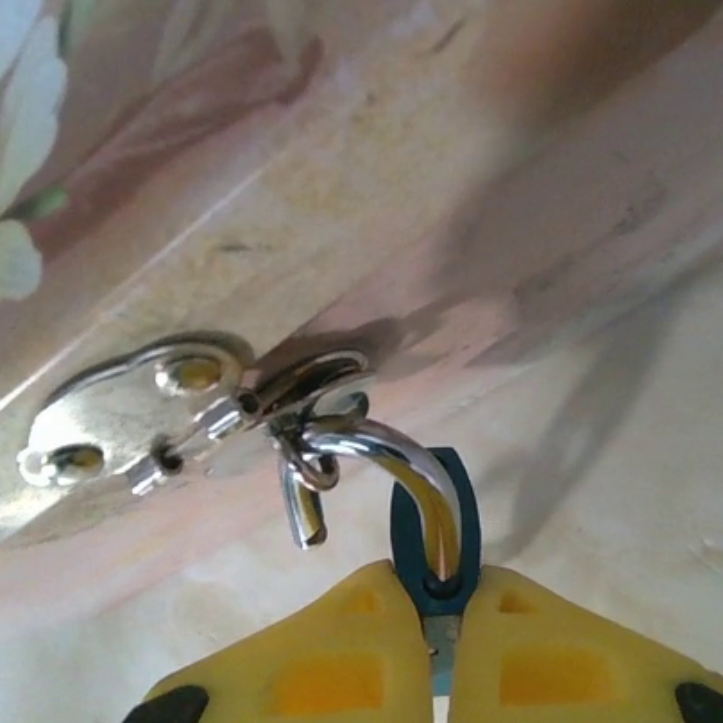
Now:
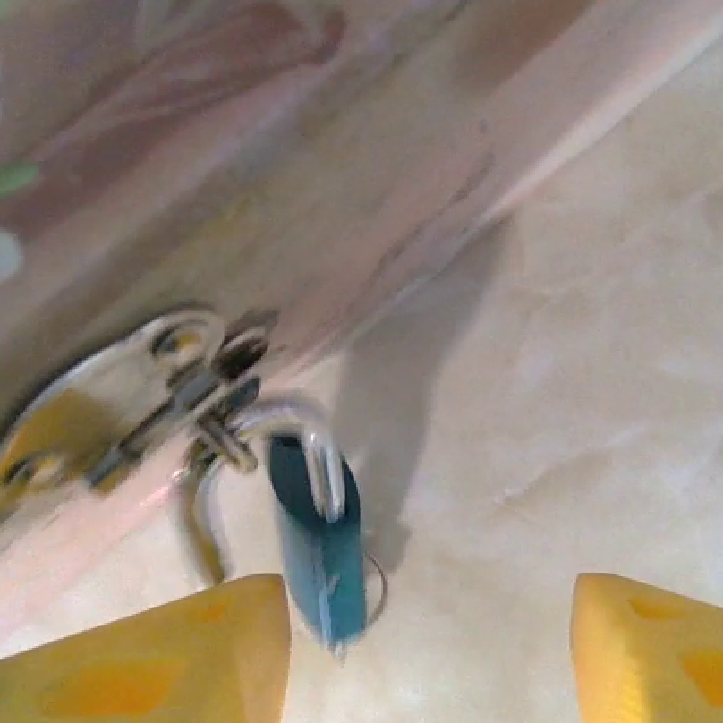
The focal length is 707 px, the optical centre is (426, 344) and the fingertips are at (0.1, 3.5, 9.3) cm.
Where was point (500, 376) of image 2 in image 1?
[722, 404]
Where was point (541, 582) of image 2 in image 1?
out of view
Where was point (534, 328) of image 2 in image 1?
out of view
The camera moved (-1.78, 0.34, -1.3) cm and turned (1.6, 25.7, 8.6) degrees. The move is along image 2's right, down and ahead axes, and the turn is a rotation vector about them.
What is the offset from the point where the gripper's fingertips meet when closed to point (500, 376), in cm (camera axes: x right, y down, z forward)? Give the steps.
In image 1: (722, 404)
Lens distortion: small
With the camera's turn undone = (722, 404) rotated by (-1.6, -25.7, -8.6) degrees = (397, 400)
Disparity in x = 397 - 500 = -103 px
Pixels from centre = 397 - 426 = -29 px
Depth = (focal length × move right - pixels from centre × move ahead) / disparity = (707 × (-1.78) - (-29) × (-1.3)) / (-103) = (-1258.46 - 37.7) / (-103) = -1296.16 / (-103) = 12.6 cm
Right of the camera = (x - centre x) × depth / focal length = (500 - 426) × 12.6 / 707 = 1.3 cm
Down from the camera = (y - centre y) × depth / focal length = (376 - 344) × 12.6 / 707 = 0.6 cm
Offset = (right, down, depth) - fingertips = (1.3, 0.6, 12.6) - (0.1, 3.5, 9.3) = (1.2, -2.9, 3.3) cm
Between the fingers? no
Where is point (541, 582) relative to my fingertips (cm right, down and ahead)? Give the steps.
In image 1: out of view, so can't triangulate
Depth by eye ≈ 12.5 cm
Right of the camera = (x - centre x) × depth / focal length = (541 - 426) × 12.5 / 707 = 2.0 cm
Down from the camera = (y - centre y) × depth / focal length = (582 - 344) × 12.5 / 707 = 4.2 cm
Offset = (right, down, depth) - fingertips = (2.0, 4.2, 12.5) - (0.1, 3.5, 9.3) = (1.9, 0.7, 3.2) cm
Between the fingers? no
